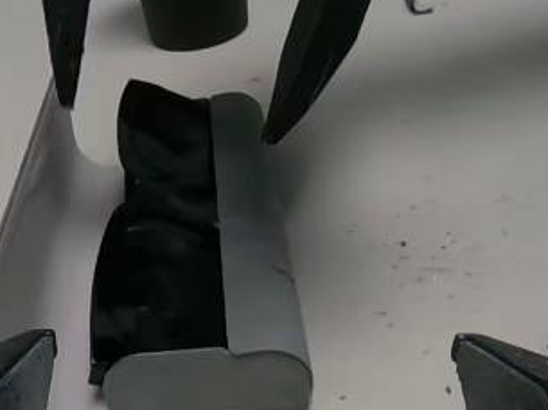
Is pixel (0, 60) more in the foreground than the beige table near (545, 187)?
no

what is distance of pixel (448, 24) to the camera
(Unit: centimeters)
approximately 39.7 cm

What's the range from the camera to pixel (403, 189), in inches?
approximately 10.8 in

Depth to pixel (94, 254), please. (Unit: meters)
approximately 0.262 m

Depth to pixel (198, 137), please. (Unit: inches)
approximately 10.6 in

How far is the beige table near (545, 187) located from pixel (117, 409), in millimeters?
approximately 171 mm

